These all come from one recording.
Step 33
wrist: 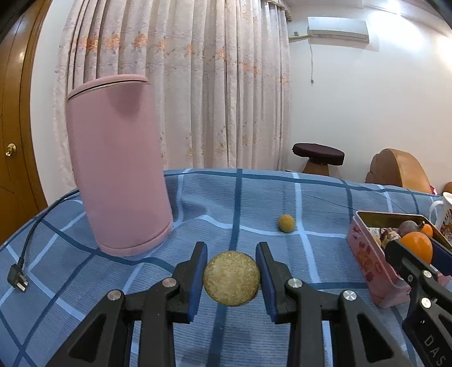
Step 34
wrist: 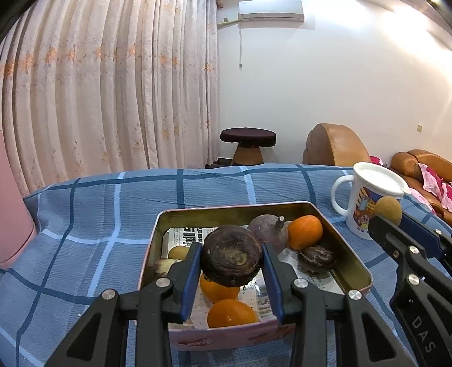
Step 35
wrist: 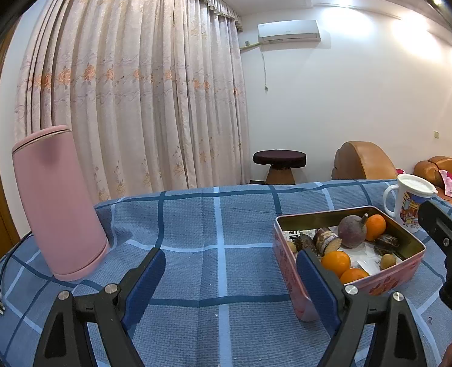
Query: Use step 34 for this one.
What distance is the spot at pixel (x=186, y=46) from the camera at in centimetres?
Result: Approximately 153.3 centimetres.
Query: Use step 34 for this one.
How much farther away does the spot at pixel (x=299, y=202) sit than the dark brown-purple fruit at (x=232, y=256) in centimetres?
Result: Approximately 13.5 centimetres.
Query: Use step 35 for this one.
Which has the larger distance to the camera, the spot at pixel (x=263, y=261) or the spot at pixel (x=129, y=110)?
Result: The spot at pixel (x=129, y=110).
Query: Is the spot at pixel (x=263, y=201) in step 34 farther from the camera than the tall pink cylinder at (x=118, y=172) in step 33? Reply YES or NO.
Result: YES.
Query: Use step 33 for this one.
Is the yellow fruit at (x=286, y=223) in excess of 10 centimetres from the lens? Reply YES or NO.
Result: YES.
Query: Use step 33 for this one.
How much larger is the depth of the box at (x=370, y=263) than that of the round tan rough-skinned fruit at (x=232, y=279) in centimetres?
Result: Approximately 7.1 centimetres.
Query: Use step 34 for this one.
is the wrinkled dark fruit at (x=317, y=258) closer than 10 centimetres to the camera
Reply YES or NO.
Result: NO.
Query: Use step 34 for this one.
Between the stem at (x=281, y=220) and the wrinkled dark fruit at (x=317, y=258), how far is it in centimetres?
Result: Approximately 5.7 centimetres.
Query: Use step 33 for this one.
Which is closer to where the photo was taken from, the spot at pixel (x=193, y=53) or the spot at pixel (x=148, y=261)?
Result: The spot at pixel (x=148, y=261).
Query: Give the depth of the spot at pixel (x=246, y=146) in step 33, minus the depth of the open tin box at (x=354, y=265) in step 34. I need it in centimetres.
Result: 158.1 centimetres.
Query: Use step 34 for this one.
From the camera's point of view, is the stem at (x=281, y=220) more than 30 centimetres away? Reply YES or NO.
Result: NO.
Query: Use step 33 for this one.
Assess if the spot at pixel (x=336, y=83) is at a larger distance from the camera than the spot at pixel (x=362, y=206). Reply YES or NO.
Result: YES.
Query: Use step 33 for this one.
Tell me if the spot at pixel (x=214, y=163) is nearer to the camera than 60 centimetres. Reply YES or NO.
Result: NO.
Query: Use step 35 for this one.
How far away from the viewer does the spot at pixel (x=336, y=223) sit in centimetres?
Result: Approximately 27.4 centimetres.
